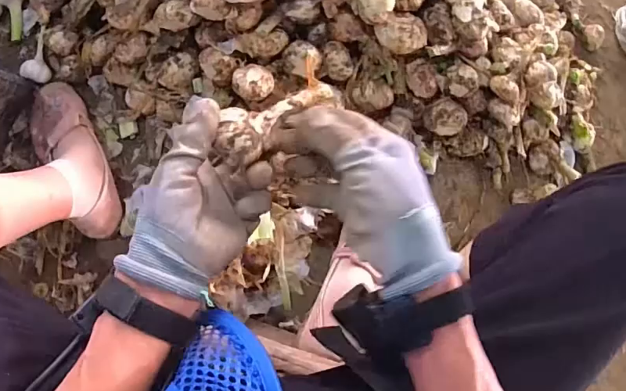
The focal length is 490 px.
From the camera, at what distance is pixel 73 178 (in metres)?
0.55

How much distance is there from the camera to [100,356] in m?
0.27

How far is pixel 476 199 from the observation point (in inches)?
27.86

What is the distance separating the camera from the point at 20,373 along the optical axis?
0.910 feet

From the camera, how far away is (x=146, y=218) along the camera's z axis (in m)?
0.30

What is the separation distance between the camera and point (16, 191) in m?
0.43

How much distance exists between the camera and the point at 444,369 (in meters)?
0.30
